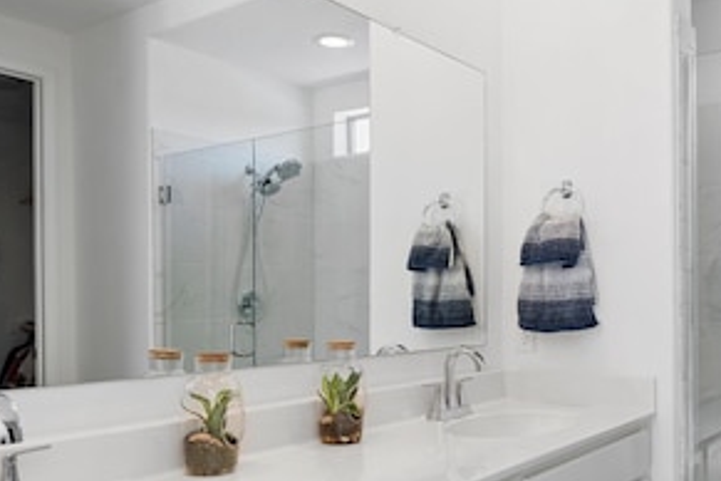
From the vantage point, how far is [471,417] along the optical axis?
2.00m

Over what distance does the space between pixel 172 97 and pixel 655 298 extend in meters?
1.39

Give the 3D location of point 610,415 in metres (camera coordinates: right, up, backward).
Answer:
(0.70, -0.49, -1.88)

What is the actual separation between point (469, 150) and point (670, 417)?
1.05 metres

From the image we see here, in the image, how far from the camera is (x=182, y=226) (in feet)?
5.28

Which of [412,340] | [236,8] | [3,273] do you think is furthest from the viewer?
[412,340]

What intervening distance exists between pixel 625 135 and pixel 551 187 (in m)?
0.30

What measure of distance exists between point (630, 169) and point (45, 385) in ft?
5.31

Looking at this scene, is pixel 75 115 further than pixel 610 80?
No

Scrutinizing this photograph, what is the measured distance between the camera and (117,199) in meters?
1.52

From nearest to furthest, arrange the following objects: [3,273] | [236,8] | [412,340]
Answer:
[3,273] < [236,8] < [412,340]

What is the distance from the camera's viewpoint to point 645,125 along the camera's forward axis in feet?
6.77

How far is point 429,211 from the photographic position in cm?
219

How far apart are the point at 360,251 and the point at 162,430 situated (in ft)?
2.45

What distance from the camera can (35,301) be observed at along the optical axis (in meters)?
1.42

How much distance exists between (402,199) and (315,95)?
0.40 metres

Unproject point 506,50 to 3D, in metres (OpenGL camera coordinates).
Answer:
(0.52, 0.65, -2.46)

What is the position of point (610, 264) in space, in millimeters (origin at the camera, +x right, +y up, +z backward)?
(778, -71, -2105)

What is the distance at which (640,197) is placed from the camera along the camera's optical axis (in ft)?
6.75

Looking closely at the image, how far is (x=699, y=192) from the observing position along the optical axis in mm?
2136

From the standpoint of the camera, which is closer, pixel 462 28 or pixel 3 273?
pixel 3 273

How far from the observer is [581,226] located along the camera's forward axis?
2124mm

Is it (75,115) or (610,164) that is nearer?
(75,115)
